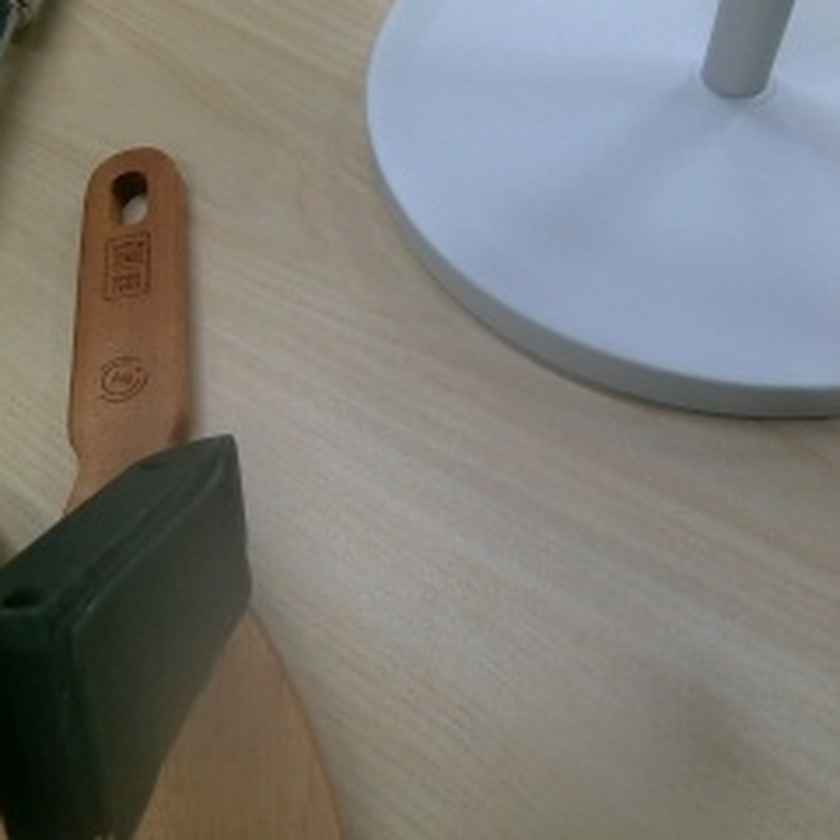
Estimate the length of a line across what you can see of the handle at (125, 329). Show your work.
Real span: about 2.6 cm
Opposite edges: (76, 328), (188, 331)
Apparent span = sqrt((188 - 76)^2 + (331 - 328)^2) = 112 px
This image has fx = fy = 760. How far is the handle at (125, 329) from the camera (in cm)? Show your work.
Distance = focal length * real span / apparent span = 760 * 2.6 / 112 = 17.6 cm
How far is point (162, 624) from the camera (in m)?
0.072
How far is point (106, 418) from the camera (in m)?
0.163
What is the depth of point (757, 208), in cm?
18.7
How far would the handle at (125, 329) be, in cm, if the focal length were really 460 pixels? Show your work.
Distance = focal length * real span / apparent span = 460 * 2.6 / 112 = 10.7 cm
